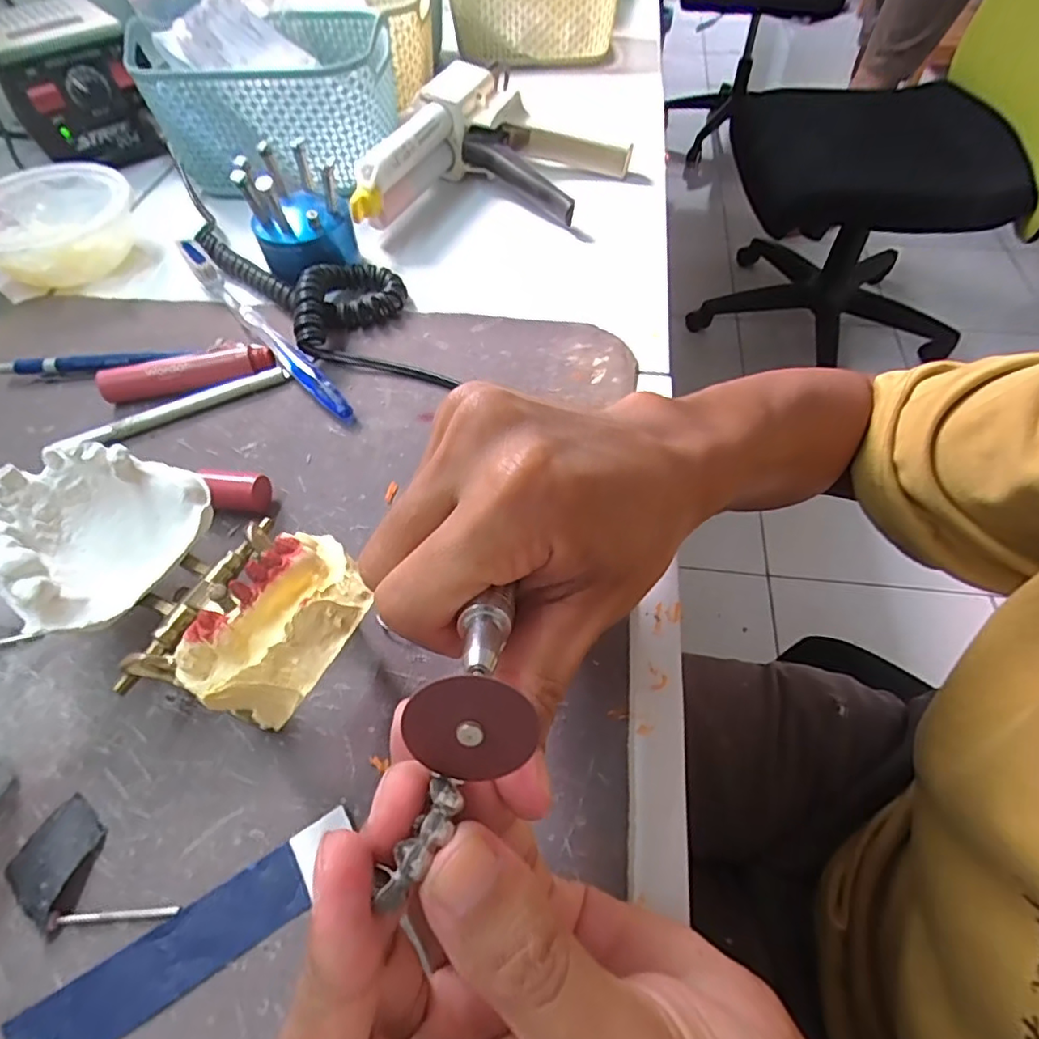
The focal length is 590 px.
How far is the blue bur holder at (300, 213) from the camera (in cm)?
35.7
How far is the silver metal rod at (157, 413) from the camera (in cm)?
30.3
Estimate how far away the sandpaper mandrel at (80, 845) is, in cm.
18.5
